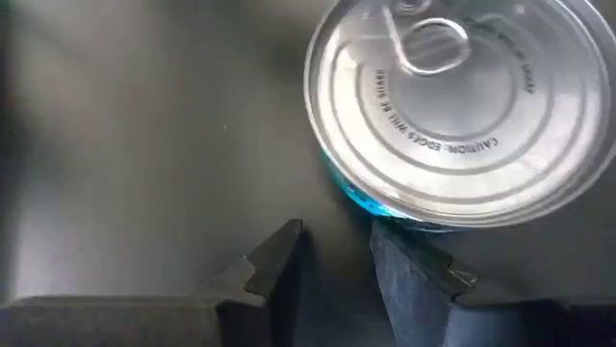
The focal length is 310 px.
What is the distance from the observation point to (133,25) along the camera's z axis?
0.441 feet

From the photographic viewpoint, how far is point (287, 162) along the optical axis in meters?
0.115

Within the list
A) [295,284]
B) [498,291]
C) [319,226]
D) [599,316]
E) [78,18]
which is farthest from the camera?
[78,18]

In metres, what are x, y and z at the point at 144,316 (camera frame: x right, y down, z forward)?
(-0.018, 0.016, 0.034)

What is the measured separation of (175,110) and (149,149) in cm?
1.8

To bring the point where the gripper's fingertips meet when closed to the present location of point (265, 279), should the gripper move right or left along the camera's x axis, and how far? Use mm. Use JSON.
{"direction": "left", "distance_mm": 19}

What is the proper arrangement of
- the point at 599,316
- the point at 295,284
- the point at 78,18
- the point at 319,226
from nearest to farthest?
the point at 599,316, the point at 295,284, the point at 319,226, the point at 78,18

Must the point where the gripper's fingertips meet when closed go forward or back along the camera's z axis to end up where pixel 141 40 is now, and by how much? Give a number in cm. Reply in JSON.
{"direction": "forward", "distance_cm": 2.3}

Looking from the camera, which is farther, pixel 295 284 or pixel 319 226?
pixel 319 226

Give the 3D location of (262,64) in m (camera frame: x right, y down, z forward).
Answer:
(-0.019, -0.045, 0.124)

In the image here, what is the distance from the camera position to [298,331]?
0.102 meters

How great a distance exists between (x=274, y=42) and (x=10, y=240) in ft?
0.418

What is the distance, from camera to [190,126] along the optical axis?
0.121 m

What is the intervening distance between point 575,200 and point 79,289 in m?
0.175

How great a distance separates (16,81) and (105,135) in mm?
51

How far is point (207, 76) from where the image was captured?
0.125 metres

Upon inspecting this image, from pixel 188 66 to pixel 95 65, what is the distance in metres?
0.042

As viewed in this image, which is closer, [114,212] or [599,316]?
[599,316]

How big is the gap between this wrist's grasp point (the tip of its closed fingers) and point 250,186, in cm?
3.6

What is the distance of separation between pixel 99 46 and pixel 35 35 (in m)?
0.033

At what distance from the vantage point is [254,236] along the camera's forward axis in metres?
0.110

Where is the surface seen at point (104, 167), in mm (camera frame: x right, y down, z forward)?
(-81, -4, 121)

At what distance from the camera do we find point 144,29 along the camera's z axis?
13.3 cm

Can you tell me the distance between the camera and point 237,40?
0.419 feet

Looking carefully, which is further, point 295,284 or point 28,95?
point 28,95

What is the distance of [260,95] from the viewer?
121 millimetres

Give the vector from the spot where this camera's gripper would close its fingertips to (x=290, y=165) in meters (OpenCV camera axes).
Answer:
(-0.018, -0.023, 0.005)
